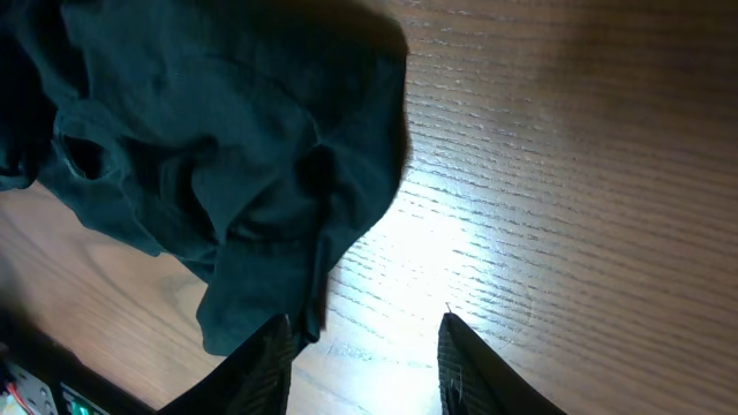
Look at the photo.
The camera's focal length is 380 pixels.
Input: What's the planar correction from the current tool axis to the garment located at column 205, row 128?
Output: 7.8 centimetres left; 3.0 centimetres up
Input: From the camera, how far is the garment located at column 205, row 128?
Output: approximately 18.0 centimetres
